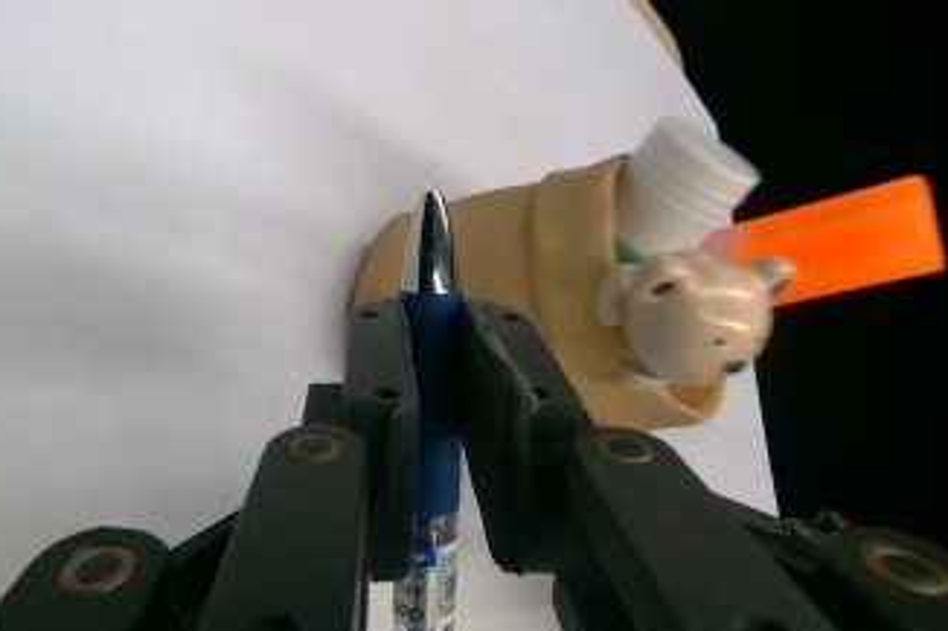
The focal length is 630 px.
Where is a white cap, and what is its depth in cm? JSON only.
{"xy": [690, 181], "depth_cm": 13.6}
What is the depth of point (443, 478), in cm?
10.1
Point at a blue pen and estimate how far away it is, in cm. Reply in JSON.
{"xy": [431, 437], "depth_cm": 9.9}
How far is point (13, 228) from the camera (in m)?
0.122
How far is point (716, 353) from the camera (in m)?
0.117
